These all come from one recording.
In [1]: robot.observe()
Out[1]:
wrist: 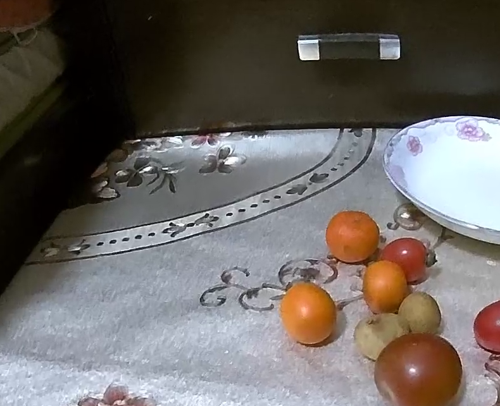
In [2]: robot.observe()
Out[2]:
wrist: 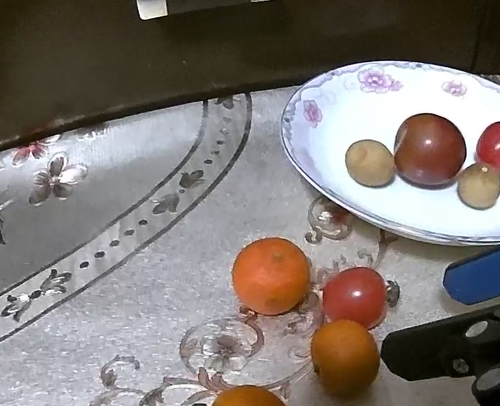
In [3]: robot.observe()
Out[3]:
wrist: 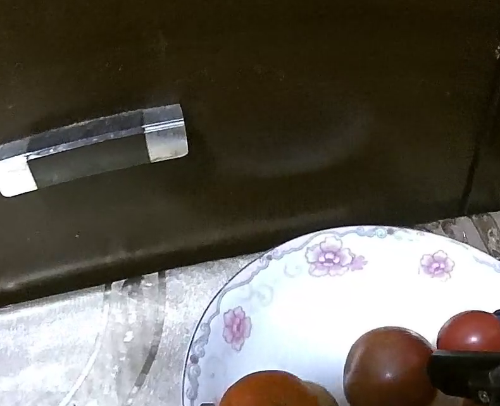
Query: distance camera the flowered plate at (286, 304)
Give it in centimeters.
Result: 23.1
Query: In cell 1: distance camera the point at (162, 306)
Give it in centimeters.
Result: 29.1
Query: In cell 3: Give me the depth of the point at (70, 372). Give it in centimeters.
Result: 21.8
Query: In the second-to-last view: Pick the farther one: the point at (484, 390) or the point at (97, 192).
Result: point at (97, 192)
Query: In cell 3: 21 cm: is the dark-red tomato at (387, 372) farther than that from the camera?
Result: no
